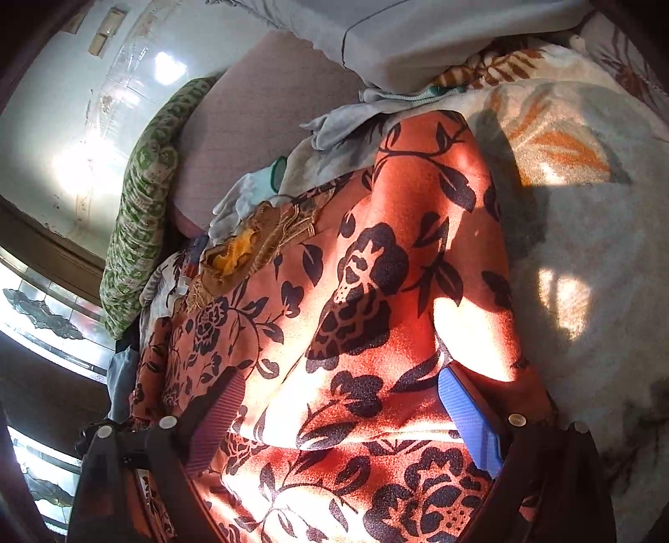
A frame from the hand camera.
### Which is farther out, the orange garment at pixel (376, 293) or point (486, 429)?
The orange garment at pixel (376, 293)

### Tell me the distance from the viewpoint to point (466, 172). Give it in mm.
102mm

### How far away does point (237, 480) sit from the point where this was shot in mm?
132mm

